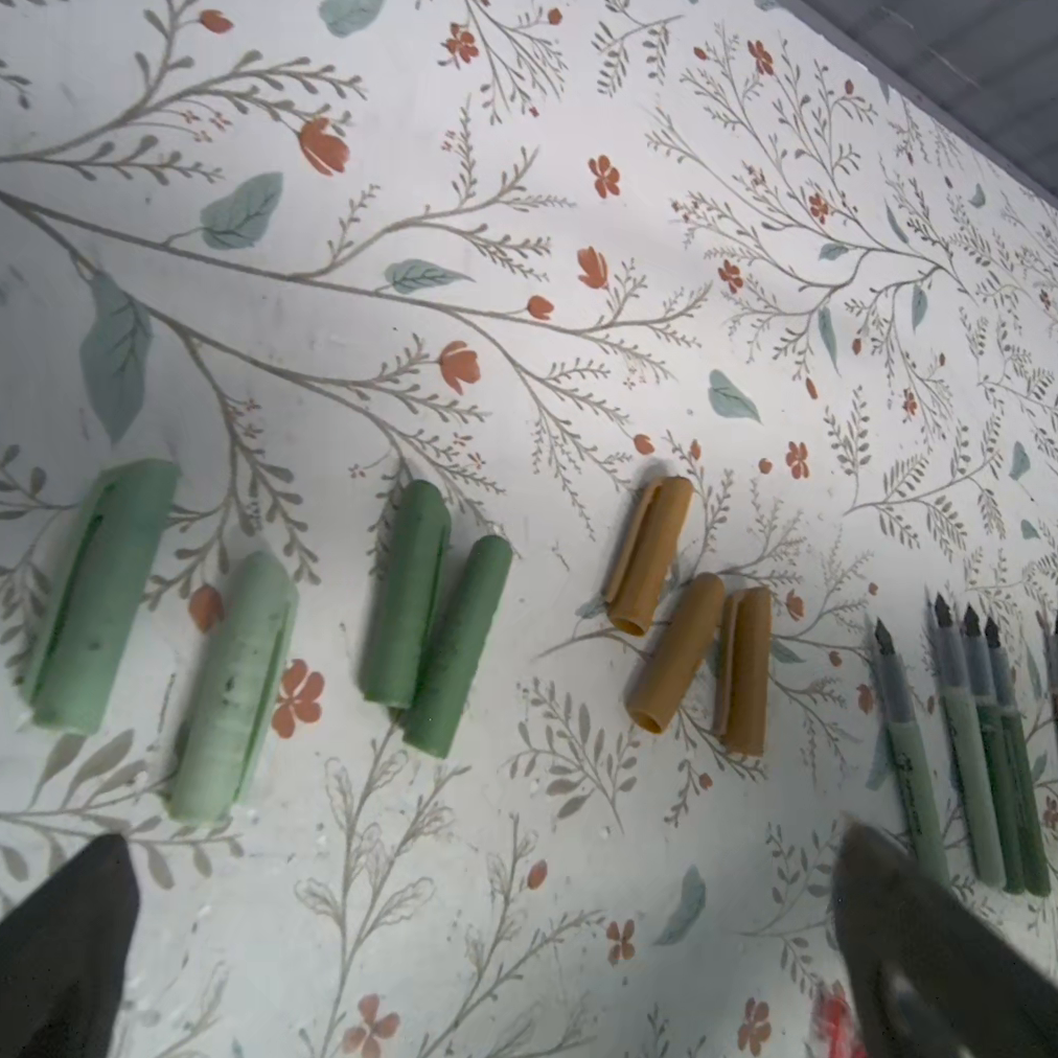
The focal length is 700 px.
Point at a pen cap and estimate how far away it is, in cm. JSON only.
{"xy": [643, 564], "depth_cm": 23.8}
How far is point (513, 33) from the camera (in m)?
0.263
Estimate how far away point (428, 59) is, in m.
0.240
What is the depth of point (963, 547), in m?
0.368
